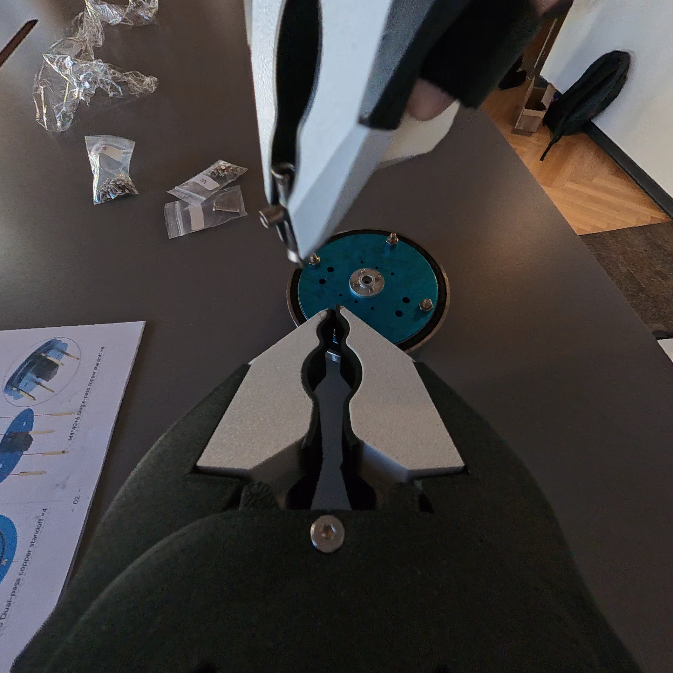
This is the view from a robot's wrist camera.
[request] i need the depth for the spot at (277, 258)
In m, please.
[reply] approx. 0.212 m
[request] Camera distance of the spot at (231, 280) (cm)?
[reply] approx. 20.4 cm
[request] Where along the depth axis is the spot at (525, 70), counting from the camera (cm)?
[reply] approx. 244.3 cm
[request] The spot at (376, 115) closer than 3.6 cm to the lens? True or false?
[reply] false
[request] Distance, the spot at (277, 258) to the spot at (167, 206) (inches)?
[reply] approx. 4.5 in
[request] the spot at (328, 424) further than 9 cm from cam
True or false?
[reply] true
